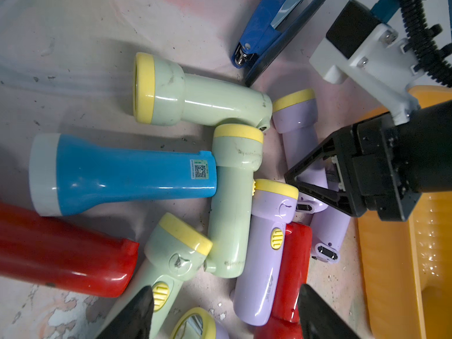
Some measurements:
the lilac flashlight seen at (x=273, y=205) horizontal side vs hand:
Right.
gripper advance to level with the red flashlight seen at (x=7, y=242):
1.7 centimetres.
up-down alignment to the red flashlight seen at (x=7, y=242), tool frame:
Up: 1.1 centimetres.
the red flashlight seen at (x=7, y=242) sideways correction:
Left: 11.8 centimetres.
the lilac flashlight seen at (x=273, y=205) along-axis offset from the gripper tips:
8.4 centimetres.
